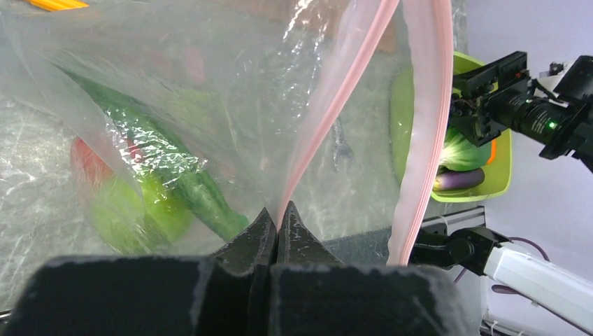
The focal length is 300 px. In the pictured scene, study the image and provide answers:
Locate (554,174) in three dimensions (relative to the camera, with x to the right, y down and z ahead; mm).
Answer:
(554, 10, 637)

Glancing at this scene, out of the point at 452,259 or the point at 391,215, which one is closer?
the point at 452,259

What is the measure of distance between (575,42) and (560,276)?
485mm

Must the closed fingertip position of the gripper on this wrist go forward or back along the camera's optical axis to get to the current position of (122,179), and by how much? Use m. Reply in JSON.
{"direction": "forward", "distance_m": 0.142}

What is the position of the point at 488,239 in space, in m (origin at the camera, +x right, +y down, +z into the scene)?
(0.304, 0.110, 0.471)

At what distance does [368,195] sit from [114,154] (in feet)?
1.287

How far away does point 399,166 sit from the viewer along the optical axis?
0.574 m

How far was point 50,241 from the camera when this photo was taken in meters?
0.286

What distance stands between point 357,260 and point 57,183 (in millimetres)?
426

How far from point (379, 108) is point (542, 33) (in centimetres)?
42.4

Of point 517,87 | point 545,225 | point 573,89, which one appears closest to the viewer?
point 573,89

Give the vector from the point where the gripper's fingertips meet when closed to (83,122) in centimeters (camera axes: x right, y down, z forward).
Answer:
(-20.4, -6.5, 14.7)

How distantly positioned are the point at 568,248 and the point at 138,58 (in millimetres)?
852

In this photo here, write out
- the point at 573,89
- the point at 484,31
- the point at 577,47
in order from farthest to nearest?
the point at 484,31
the point at 577,47
the point at 573,89

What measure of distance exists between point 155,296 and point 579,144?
0.520 m

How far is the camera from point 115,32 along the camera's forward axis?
0.322 m

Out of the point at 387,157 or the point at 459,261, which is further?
the point at 387,157

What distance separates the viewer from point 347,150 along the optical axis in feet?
1.656

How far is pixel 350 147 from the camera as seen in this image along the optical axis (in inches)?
20.14

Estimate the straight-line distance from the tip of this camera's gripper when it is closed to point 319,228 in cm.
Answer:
33.2

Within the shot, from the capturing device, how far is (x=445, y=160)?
1.941ft

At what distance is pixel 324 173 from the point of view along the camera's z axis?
18.79 inches

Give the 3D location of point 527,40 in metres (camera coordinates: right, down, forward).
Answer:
(0.516, -0.288, 0.663)

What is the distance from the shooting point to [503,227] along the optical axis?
72.4cm

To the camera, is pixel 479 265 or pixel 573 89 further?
pixel 479 265

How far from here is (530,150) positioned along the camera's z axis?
0.671 metres

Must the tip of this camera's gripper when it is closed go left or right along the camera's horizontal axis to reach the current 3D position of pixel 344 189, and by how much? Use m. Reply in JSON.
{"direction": "right", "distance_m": 0.087}
